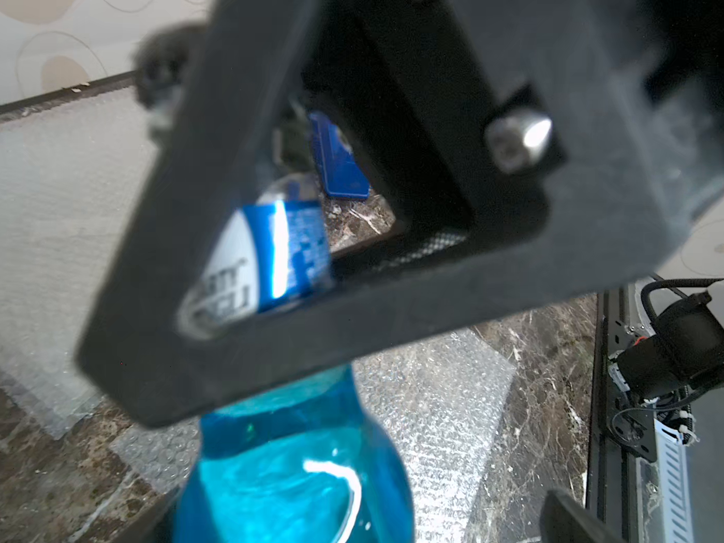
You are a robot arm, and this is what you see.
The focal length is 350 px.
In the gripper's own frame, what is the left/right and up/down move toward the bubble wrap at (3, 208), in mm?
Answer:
left: 309 mm, then up: 27 mm
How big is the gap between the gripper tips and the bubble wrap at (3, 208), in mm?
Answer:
392 mm
